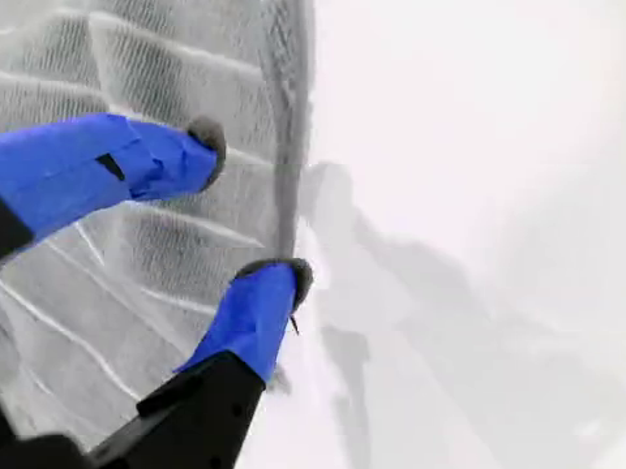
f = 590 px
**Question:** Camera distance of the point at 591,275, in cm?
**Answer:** 15.4

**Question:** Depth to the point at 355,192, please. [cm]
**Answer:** 17.6

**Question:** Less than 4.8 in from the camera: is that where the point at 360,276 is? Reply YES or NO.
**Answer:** NO

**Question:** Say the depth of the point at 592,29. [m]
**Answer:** 0.142

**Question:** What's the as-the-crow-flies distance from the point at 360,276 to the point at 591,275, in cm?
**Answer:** 6.5

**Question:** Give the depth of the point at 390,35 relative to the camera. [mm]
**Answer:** 162

